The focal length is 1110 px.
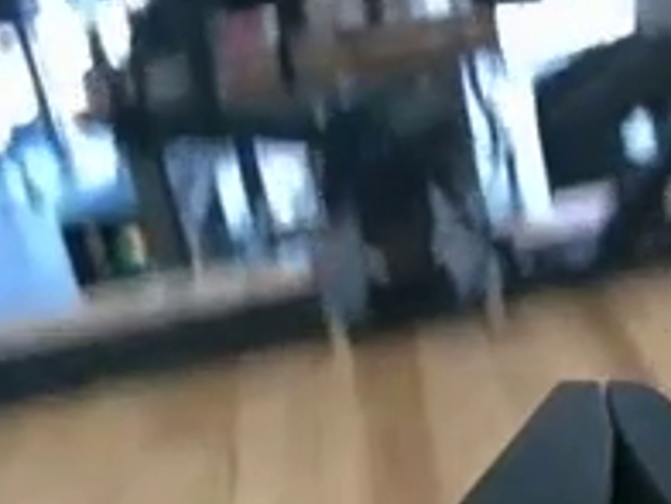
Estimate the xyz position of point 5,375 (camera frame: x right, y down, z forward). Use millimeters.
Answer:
(-223, 85, 807)

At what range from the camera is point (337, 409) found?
2.220 feet

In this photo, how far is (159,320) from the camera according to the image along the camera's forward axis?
2.756 ft

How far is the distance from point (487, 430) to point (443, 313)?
6.50 inches

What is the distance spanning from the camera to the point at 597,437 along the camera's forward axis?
0.09m

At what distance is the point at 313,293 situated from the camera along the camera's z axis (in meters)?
0.81

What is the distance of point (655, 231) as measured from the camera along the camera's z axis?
30.70 inches

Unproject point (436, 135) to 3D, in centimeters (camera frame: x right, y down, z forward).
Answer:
(6.9, -7.8, 73.9)

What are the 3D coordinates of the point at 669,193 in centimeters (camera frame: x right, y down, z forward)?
(23.3, -4.1, 74.9)

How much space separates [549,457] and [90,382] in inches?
28.97

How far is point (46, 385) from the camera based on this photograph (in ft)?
2.61

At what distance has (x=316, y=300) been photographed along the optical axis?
797 mm

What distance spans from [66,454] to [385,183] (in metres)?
0.26

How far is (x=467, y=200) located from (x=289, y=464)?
23.0cm

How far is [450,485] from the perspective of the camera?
0.57 metres

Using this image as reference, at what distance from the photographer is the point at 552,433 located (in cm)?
9.1
